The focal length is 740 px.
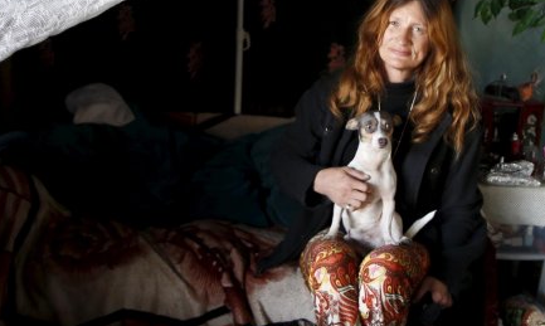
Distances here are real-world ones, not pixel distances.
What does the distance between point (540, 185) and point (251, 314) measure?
43.3 inches

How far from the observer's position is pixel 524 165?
2641 millimetres

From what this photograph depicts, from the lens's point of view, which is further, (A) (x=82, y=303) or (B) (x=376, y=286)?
(A) (x=82, y=303)

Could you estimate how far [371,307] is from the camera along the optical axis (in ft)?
6.33

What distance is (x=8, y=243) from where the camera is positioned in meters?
2.27

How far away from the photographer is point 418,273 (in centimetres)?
203

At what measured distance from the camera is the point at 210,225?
8.57 feet

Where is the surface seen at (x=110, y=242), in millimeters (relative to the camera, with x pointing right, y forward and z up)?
(-529, 2406, -259)

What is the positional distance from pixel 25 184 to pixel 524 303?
1.68 m

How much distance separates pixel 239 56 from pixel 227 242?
125 cm

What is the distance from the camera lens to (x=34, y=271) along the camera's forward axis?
2.28 metres

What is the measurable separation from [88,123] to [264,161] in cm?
71

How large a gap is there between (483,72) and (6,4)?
2461 millimetres

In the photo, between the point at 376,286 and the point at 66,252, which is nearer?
the point at 376,286

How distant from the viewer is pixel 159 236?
2.49 m

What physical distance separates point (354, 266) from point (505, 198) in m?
0.80

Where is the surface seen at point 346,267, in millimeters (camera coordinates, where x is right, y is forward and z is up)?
(198, 1981, -281)

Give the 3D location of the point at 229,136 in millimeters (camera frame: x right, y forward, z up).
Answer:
(-199, 3435, 121)

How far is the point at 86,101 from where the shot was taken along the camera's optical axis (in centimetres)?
308

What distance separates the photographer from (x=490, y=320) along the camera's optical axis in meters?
2.32
